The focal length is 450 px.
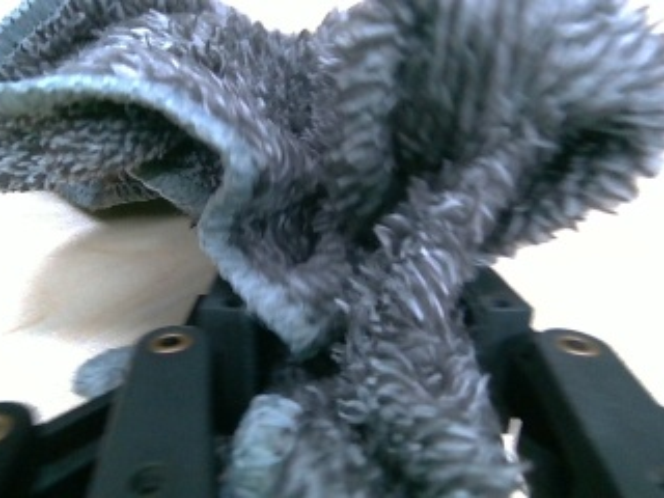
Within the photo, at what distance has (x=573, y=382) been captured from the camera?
64 mm

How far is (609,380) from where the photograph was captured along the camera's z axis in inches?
2.56

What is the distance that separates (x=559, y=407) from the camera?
0.062 metres

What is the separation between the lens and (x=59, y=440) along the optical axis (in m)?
0.060

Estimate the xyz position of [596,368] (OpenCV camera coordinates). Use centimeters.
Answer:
(3.9, 1.8, 6.8)

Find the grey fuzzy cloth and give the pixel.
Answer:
[357, 208]

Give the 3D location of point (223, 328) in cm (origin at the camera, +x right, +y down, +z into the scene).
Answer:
(-1.9, 1.4, 7.7)

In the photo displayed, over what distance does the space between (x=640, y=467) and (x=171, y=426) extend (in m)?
0.054

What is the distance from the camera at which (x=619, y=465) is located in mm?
51

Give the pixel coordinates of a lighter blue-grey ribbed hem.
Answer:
[25,94]

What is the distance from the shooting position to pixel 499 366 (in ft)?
0.259

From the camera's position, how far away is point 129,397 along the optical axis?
57 millimetres

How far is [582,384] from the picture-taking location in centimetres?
6.4
